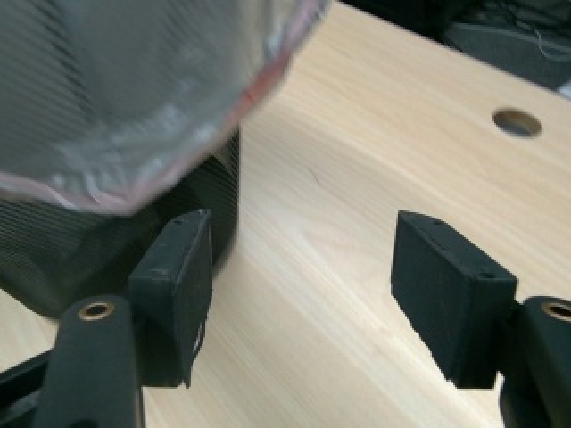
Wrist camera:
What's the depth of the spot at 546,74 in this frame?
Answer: 163 cm
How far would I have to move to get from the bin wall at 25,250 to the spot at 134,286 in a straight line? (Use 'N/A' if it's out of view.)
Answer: 16 cm
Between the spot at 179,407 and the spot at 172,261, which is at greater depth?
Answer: the spot at 179,407
